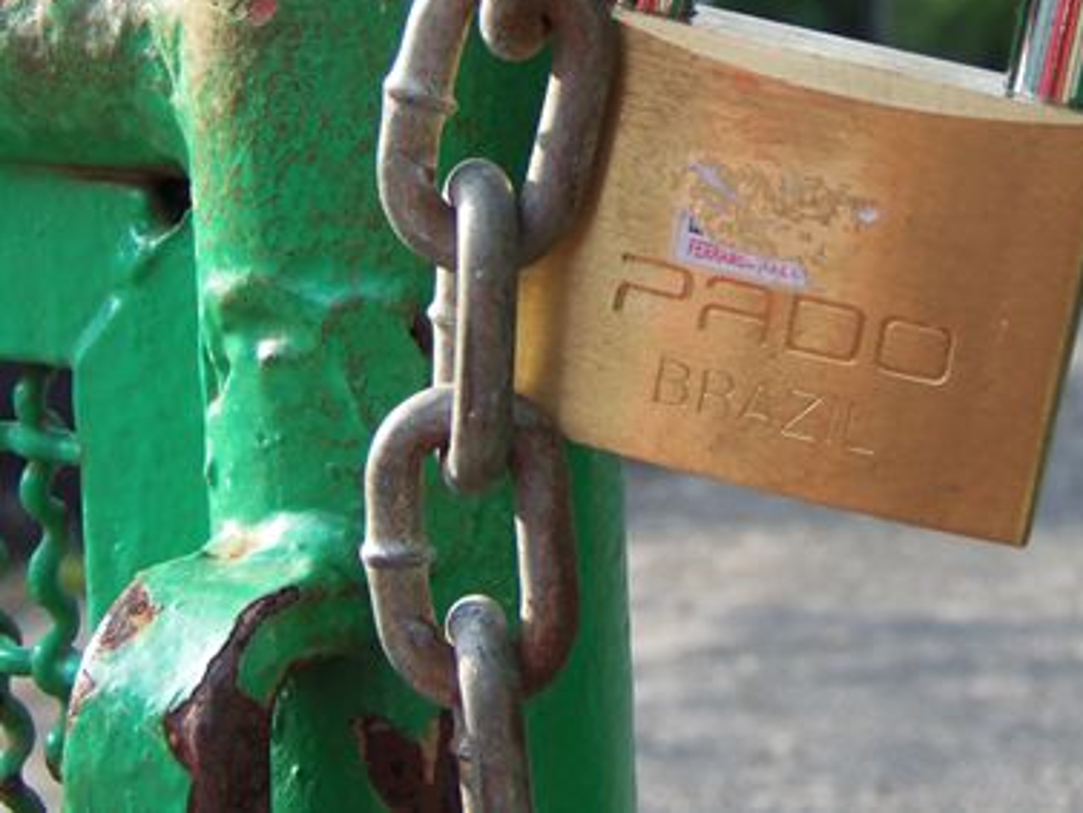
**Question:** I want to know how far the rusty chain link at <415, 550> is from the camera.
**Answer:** 37cm.

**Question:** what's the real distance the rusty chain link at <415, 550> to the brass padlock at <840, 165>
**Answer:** 5cm.

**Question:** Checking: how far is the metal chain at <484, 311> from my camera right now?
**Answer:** 36cm.

